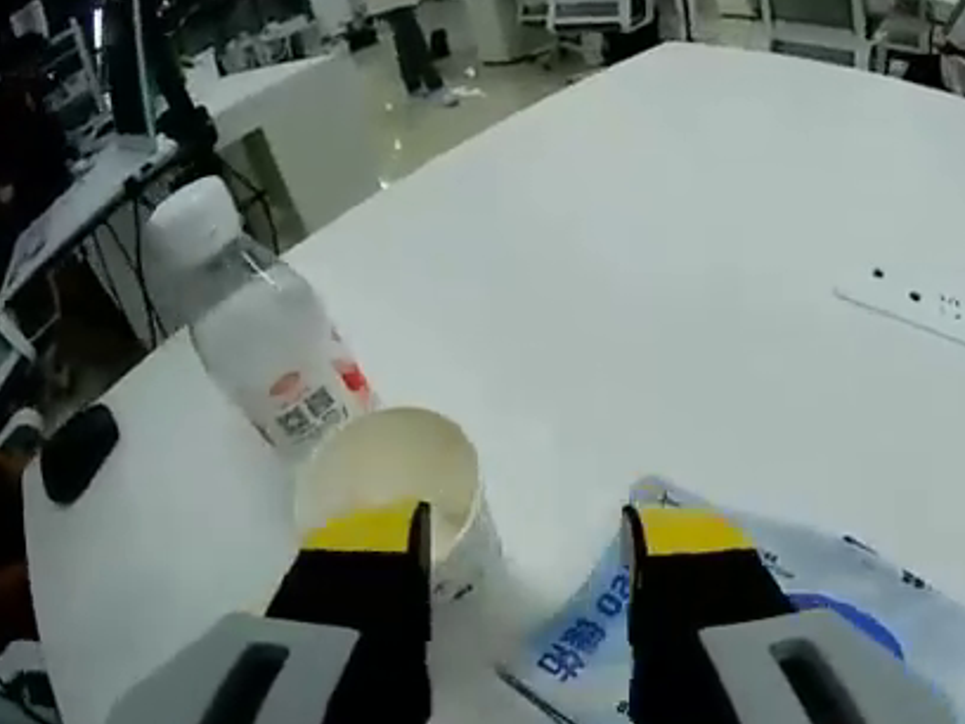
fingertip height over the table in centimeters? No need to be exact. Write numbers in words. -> nine centimetres
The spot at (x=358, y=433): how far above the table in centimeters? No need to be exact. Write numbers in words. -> eight centimetres
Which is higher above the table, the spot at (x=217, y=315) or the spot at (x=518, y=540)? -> the spot at (x=217, y=315)
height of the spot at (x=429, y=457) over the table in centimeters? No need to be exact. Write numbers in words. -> seven centimetres
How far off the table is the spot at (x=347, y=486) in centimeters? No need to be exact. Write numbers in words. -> seven centimetres
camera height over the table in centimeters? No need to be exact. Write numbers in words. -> twenty-two centimetres
